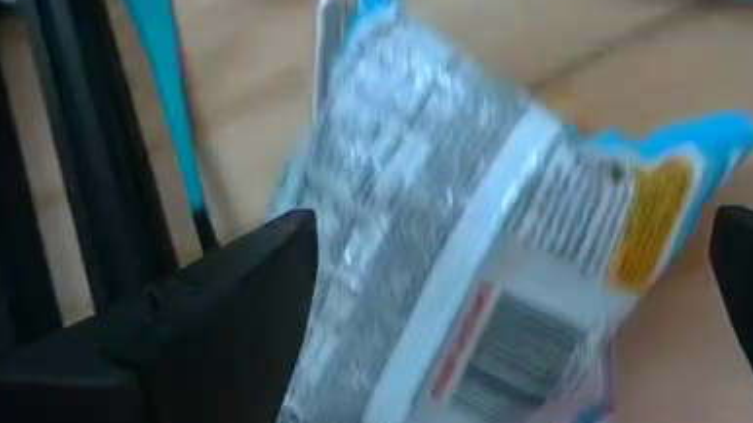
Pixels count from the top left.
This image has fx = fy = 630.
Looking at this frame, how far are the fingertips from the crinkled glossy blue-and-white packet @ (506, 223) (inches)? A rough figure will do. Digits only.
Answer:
1
